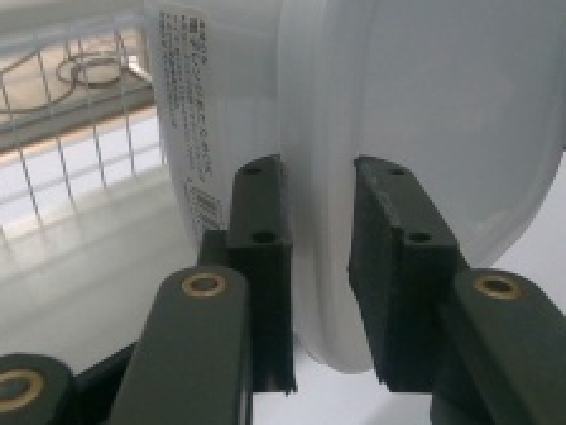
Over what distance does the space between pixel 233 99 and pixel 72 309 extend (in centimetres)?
22.8

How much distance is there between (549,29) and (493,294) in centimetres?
12.3

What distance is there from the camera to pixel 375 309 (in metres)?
0.09

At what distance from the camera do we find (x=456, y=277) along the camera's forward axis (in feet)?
0.26

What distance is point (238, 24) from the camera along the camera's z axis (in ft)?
0.40

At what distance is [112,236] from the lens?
1.199ft

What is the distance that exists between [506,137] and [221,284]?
0.435 ft

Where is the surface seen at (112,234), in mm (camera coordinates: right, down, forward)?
(-114, 14, 367)

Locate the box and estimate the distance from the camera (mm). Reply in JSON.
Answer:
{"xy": [405, 77], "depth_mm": 134}

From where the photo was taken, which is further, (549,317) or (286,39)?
(286,39)

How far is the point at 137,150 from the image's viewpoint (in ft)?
1.49

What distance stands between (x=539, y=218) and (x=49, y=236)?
36.6cm

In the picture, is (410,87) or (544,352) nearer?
(544,352)

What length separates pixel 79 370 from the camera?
0.934 feet

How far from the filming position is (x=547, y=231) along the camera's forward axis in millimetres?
423

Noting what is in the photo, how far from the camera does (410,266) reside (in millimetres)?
80

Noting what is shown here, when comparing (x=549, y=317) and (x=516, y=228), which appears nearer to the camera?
(x=549, y=317)

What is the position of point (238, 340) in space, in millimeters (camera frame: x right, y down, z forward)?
(-5, 15, 64)
